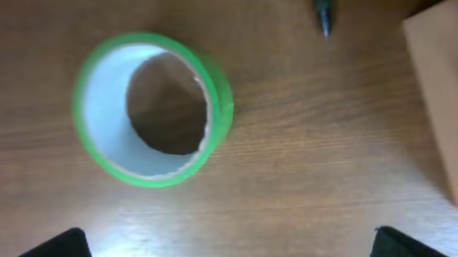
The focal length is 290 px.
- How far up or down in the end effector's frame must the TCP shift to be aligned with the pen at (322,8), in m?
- Move 0.067 m up.
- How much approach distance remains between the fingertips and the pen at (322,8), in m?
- 0.129 m from the fingertips.
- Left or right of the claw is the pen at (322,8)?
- Easy: right.
